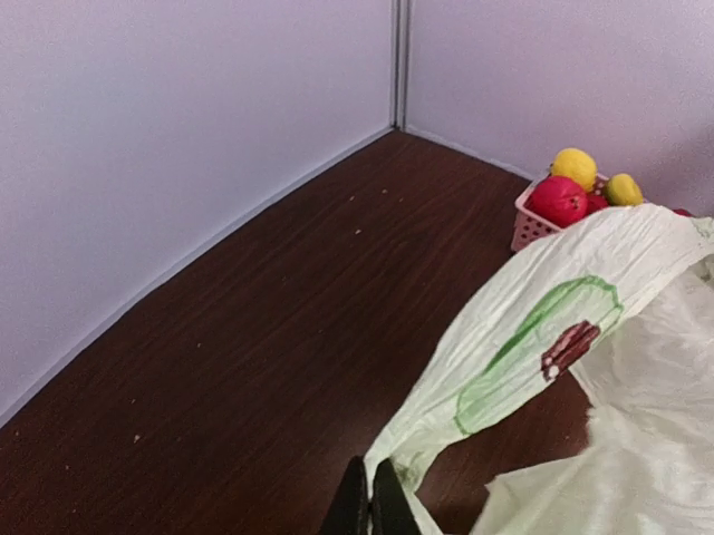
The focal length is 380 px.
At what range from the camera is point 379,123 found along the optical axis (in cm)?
78.7

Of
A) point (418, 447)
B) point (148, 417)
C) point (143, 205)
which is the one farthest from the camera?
point (143, 205)

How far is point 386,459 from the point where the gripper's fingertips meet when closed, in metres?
0.011

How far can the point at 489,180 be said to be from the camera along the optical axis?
2.155 ft

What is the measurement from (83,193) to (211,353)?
10.24 inches

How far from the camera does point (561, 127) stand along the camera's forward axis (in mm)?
611

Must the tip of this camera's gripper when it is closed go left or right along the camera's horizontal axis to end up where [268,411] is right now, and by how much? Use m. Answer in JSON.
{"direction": "left", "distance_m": 0.106}

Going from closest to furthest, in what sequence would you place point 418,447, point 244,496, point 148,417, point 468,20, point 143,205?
point 418,447
point 244,496
point 148,417
point 143,205
point 468,20

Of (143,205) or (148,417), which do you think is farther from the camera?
(143,205)

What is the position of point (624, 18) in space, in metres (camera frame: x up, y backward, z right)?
(0.420, -0.406, 0.416)

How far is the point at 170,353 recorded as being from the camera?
0.420 m

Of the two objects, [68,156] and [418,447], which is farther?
[68,156]

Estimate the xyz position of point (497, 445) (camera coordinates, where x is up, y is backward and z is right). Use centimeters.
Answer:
(-17.1, -34.5, 13.4)

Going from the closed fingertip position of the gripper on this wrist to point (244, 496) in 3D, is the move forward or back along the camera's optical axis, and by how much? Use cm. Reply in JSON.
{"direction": "forward", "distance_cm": 22.0}

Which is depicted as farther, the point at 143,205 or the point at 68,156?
the point at 143,205

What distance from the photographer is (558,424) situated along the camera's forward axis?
0.354m

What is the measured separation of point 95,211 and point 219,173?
0.199 meters

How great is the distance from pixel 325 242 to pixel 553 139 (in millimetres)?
487

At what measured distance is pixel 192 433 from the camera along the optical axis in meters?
0.355

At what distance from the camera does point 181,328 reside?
1.466 feet

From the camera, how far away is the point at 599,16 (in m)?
0.430

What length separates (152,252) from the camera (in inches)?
19.20

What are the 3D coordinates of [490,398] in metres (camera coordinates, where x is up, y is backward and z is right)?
(-0.030, -0.088, 0.031)

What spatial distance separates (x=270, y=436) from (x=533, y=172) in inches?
26.66

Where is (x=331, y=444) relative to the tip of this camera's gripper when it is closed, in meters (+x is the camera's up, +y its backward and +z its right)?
(-0.114, -0.260, -0.036)

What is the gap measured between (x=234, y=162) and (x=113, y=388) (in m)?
0.372

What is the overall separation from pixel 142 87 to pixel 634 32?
727 mm
